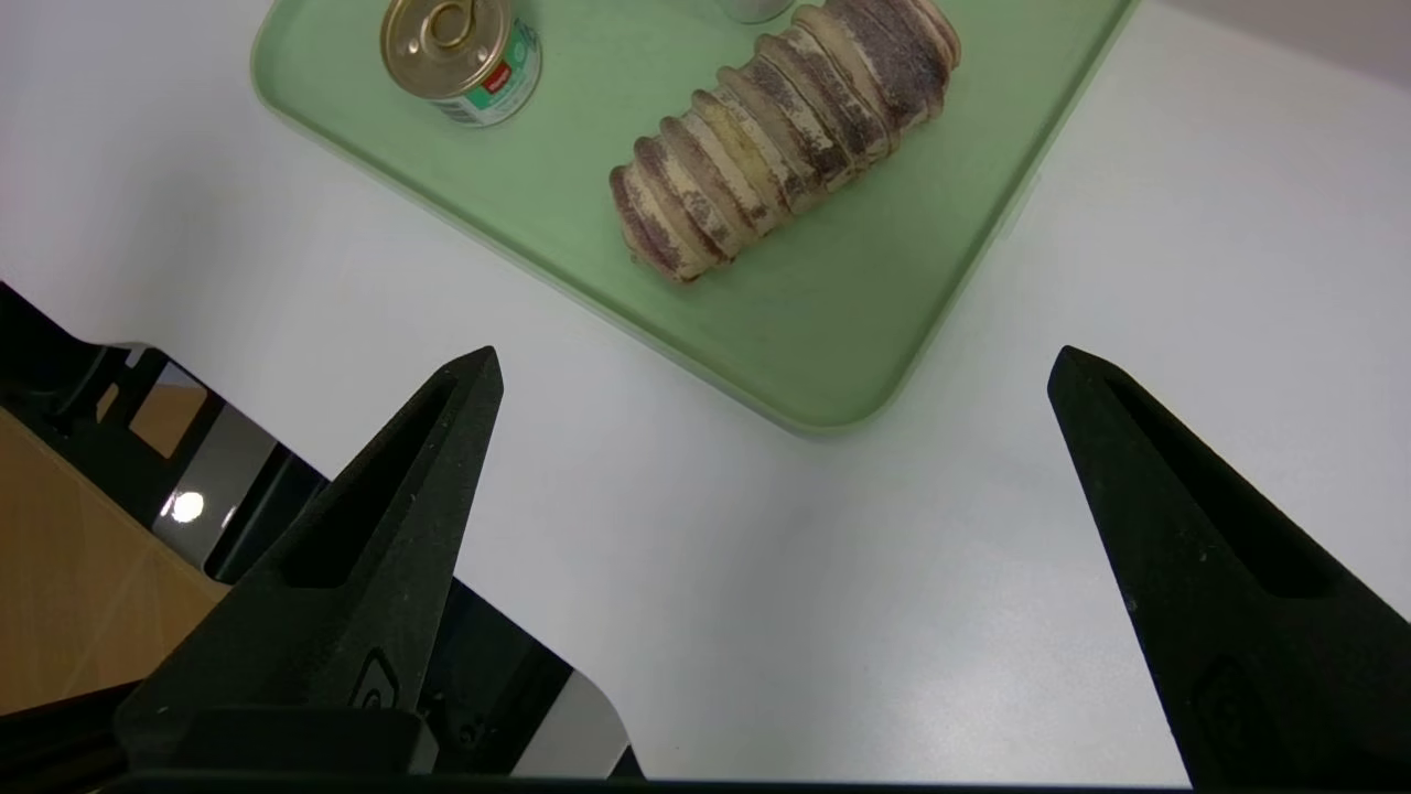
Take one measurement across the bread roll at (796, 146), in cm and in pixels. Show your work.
Actual size ≈ 6.2 cm
Endpoints: (738, 66), (831, 194)
Size in pixels = sqrt((831 - 738)^2 + (194 - 66)^2) = 158 px
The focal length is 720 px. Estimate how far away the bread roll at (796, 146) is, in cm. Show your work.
Depth = focal length * actual size / size in pixels = 720 * 6.2 / 158 = 28.3 cm
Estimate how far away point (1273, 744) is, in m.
0.062
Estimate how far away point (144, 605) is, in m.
1.315
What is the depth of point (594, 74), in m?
0.340
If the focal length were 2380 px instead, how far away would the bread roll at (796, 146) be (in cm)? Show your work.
Depth = focal length * actual size / size in pixels = 2380 * 6.2 / 158 = 93.4 cm
